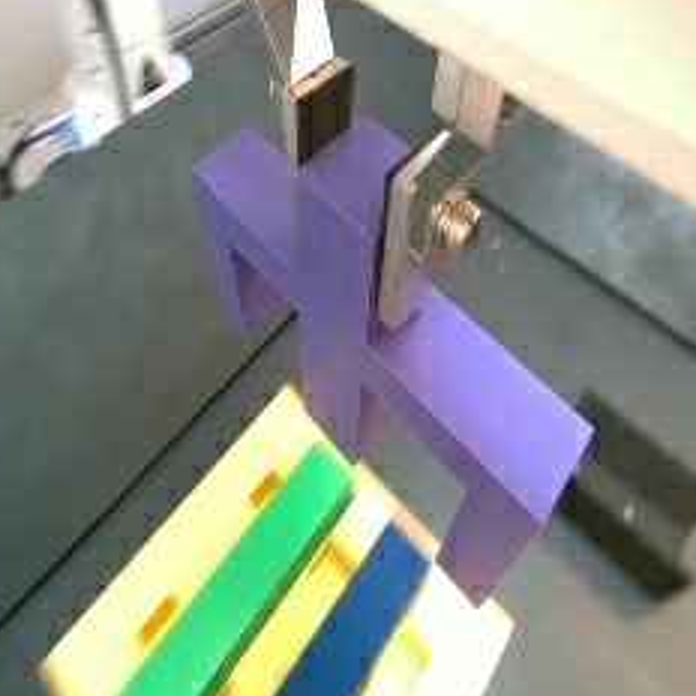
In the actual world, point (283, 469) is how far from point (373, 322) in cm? About 24.9 centimeters.
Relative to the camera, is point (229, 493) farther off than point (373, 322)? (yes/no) Yes.
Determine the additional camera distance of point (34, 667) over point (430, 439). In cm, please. About 19.6 centimeters.
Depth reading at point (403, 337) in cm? About 16.1 centimeters.
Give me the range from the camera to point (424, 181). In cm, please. About 11.5 centimeters.
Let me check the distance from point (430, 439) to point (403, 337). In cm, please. About 2.7 centimeters.
